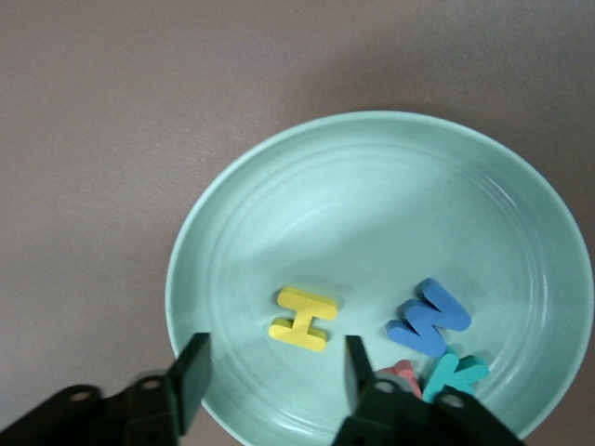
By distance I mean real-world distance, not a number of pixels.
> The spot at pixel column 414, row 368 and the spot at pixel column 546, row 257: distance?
0.090m
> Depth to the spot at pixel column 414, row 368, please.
0.203m
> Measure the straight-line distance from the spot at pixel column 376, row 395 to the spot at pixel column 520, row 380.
0.123m
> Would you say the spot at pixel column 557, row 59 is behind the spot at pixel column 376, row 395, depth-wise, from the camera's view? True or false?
true
